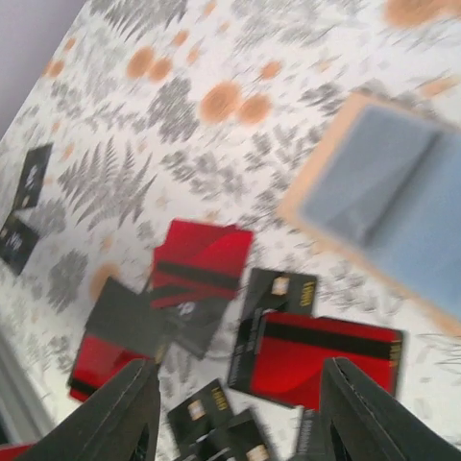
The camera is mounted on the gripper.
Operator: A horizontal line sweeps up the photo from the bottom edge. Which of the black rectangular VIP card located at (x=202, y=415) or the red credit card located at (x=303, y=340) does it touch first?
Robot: The black rectangular VIP card
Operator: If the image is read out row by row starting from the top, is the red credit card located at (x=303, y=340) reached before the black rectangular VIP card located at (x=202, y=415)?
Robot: Yes
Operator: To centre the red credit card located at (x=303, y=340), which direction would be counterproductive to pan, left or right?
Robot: Left
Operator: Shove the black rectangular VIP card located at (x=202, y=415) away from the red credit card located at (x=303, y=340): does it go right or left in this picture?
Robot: Left
